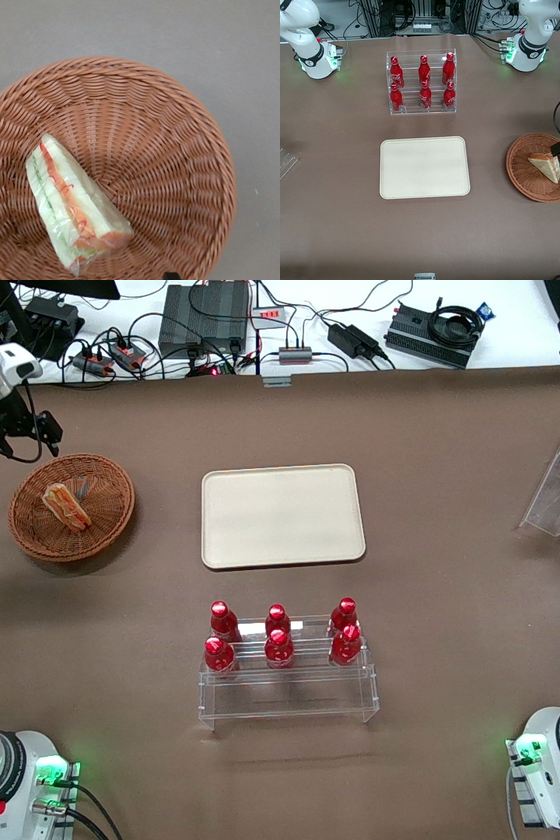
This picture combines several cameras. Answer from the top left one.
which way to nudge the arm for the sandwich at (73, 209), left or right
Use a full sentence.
Aligning the TCP with the sandwich at (73, 209) requires a shift to the left.
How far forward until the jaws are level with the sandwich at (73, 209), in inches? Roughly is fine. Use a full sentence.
Depth-wise, along the approach, the sandwich at (73, 209) lies in front of the fingers by 4 inches.
